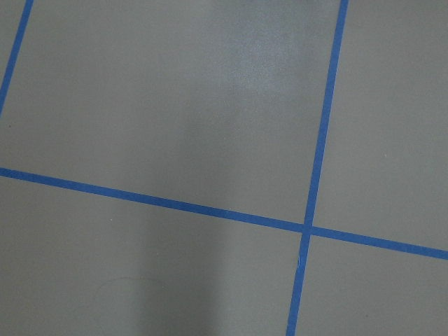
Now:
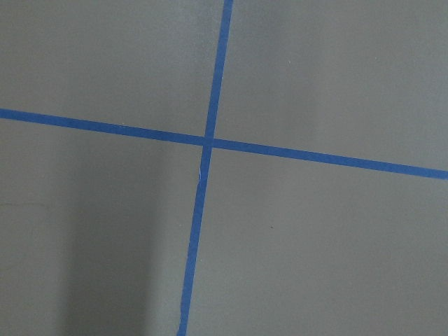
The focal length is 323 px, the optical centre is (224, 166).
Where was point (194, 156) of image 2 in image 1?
[293, 242]
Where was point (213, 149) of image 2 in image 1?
[311, 236]
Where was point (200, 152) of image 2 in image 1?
[299, 238]
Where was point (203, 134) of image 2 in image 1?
[302, 222]
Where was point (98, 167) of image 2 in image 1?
[206, 249]
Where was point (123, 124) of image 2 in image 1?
[230, 210]
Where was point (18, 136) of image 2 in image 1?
[138, 217]
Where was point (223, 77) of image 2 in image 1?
[322, 169]
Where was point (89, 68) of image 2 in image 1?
[202, 158]
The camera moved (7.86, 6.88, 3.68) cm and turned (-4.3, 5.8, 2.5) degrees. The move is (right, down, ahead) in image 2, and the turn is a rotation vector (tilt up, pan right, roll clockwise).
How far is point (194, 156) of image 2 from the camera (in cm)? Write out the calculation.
Match in image 1: (293, 242)
Lens distortion: small
With the camera's turn undone = (293, 242) rotated by (4.3, -5.8, -2.5) degrees = (261, 214)
Disparity in x = 261 - 194 = 67 px
Pixels from centre = 261 - 224 = 37 px
Depth = (focal length · move right - pixels from centre · move ahead) / disparity = (323 · 7.86 - 37 · 3.68) / 67 = (2538.78 - 136.16) / 67 = 2402.62 / 67 = 35.9 cm
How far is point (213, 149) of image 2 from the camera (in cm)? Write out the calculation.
Match in image 1: (311, 236)
Lens distortion: small
With the camera's turn undone = (311, 236) rotated by (4.3, -5.8, -2.5) degrees = (278, 207)
Disparity in x = 278 - 213 = 65 px
Pixels from centre = 278 - 224 = 54 px
Depth = (focal length · move right - pixels from centre · move ahead) / disparity = (323 · 7.86 - 54 · 3.68) / 65 = (2538.78 - 198.72) / 65 = 2340.06 / 65 = 36.0 cm
